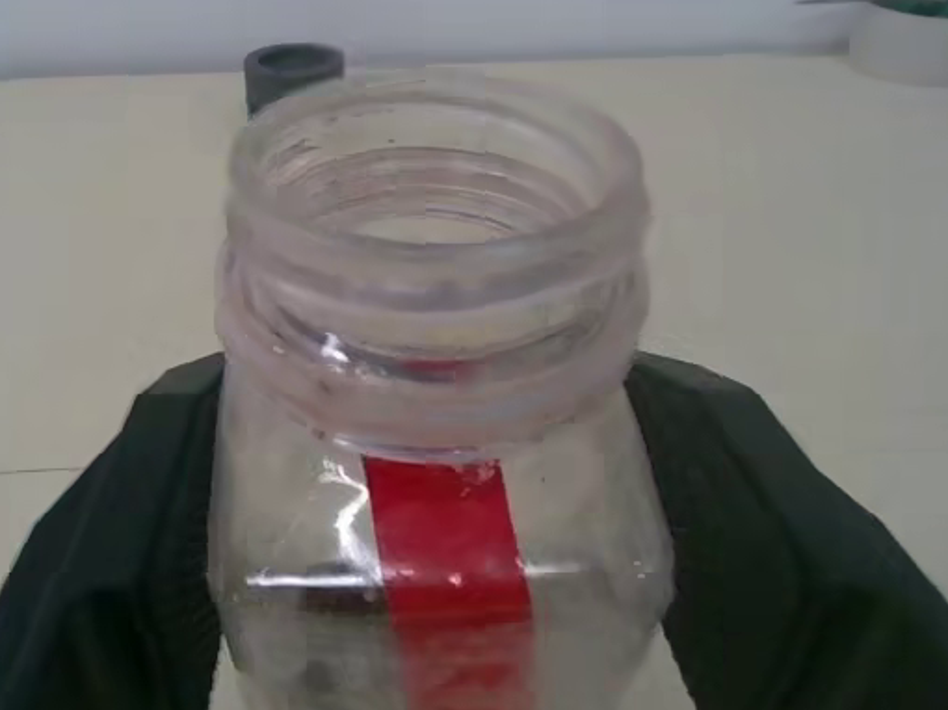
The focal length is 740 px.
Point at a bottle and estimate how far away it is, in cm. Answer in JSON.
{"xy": [443, 547], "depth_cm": 6.5}
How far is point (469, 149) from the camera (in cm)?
8.1
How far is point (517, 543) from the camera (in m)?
0.07
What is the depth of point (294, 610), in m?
0.07
